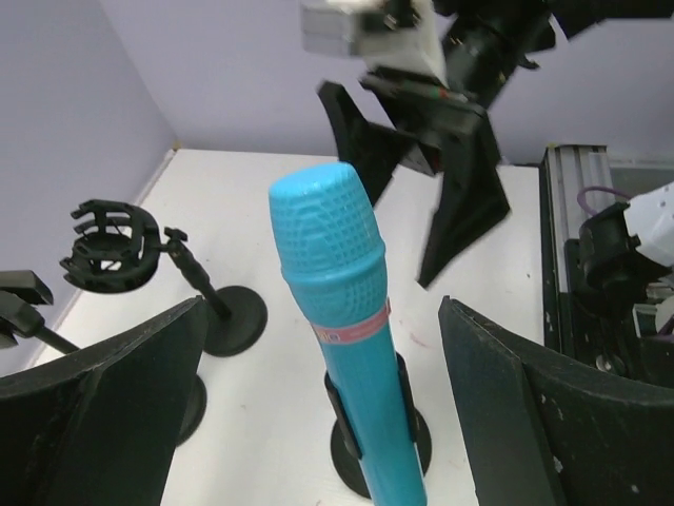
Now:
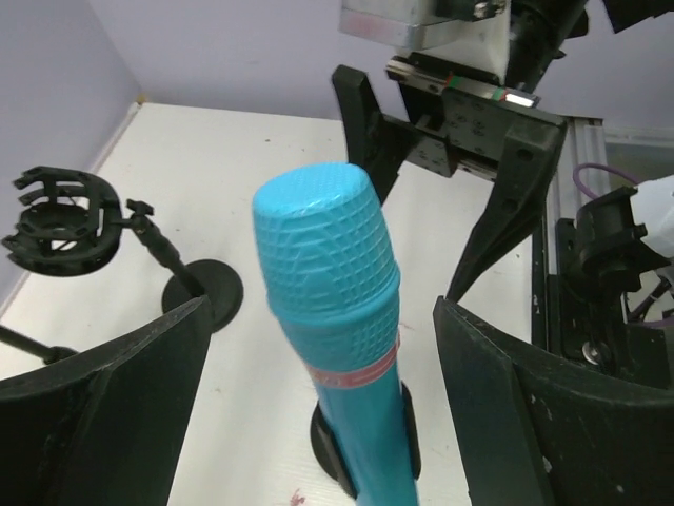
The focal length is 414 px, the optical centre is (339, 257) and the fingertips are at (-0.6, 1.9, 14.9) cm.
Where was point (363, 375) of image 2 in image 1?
[358, 331]
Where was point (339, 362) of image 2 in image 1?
[337, 315]
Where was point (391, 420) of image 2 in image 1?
[387, 382]
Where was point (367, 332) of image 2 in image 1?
[358, 289]
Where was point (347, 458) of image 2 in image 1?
[351, 416]
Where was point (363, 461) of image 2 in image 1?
[366, 419]
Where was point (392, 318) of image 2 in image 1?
[379, 281]
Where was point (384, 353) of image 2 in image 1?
[375, 312]
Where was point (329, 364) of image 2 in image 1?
[329, 318]
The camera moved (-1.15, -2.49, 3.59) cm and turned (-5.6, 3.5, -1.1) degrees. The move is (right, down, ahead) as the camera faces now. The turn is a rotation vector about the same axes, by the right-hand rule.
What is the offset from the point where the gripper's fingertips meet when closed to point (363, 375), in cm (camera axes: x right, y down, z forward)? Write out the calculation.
Same point in image 1: (358, 331)
Lens distortion: small
Corrected for the turn = (358, 331) rotated by (5.6, -3.5, 1.1) degrees = (332, 290)
Shift in y = 290 - 375 = -85 px
Pixels from centre = 290 - 257 = 33 px
Depth = (focal length × move down - pixels from centre × move ahead) / shift = (414 × (-2.49) - 33 × 3.59) / (-85) = (-1030.86 - 118.47) / (-85) = -1149.33 / (-85) = 13.5 cm
Right of the camera = (x - centre x) × depth / focal length = (363 - 339) × 13.5 / 414 = 0.8 cm
Down from the camera = (y - centre y) × depth / focal length = (375 - 257) × 13.5 / 414 = 3.8 cm
From the fingertips = (right, down, depth) - fingertips = (0.8, 3.8, 13.5) - (-0.6, 1.9, 14.9) = (1.4, 1.9, -1.4) cm
Would the fingertips close on that exact spot? yes
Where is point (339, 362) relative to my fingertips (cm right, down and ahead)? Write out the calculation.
Same point in image 1: (337, 315)
Lens distortion: small
Corrected for the turn = (337, 315) rotated by (5.6, -3.5, 1.1) degrees = (311, 274)
Shift in y = 274 - 362 = -88 px
Pixels from centre = 274 - 257 = 17 px
Depth = (focal length × move down - pixels from centre × move ahead) / shift = (414 × (-2.49) - 17 × 3.59) / (-88) = (-1030.86 - 61.03) / (-88) = -1091.89 / (-88) = 12.4 cm
Right of the camera = (x - centre x) × depth / focal length = (339 - 339) × 12.4 / 414 = 0.0 cm
Down from the camera = (y - centre y) × depth / focal length = (362 - 257) × 12.4 / 414 = 3.1 cm
From the fingertips = (right, down, depth) - fingertips = (0.0, 3.1, 12.4) - (-0.6, 1.9, 14.9) = (0.6, 1.2, -2.5) cm
Would the fingertips close on that exact spot? maybe
